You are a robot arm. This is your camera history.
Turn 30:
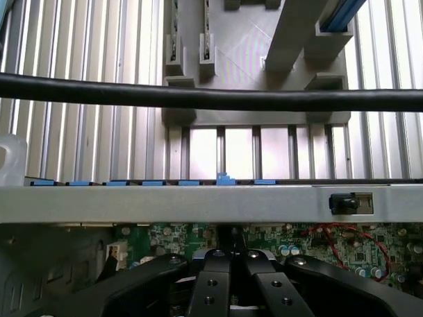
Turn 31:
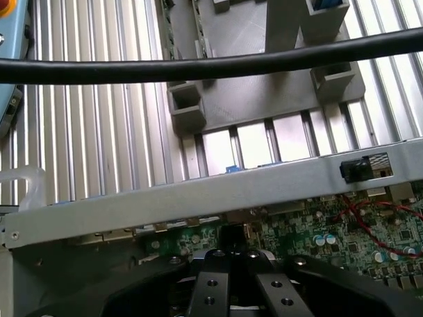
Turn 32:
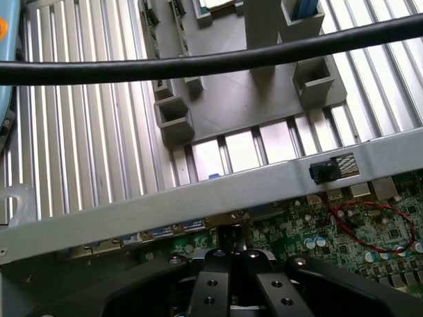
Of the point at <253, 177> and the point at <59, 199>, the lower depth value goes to the point at <253, 177>.
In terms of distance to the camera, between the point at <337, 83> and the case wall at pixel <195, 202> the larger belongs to the point at <337, 83>.
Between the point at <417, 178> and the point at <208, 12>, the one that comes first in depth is the point at <417, 178>.
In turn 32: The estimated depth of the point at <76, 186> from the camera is 32.4 cm.
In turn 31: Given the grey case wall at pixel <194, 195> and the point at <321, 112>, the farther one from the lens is the point at <321, 112>.
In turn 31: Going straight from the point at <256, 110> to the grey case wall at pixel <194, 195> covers 19.8 cm.
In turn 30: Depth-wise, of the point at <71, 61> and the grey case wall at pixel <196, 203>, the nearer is the grey case wall at pixel <196, 203>.
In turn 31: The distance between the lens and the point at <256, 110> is 29.8 cm.
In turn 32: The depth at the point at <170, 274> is 10.0 cm.
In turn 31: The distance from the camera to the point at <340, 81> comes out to 26.0 cm.
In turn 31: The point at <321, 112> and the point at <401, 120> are 7.9 cm apart.
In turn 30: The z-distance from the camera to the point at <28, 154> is 30.2 cm.
